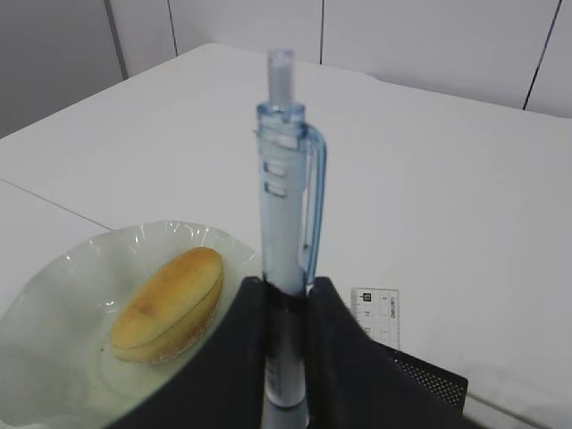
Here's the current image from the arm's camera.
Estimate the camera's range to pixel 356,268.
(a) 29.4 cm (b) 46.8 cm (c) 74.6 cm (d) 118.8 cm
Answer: (b)
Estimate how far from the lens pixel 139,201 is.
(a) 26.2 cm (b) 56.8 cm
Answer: (b)
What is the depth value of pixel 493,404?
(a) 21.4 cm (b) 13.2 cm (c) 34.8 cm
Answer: (c)
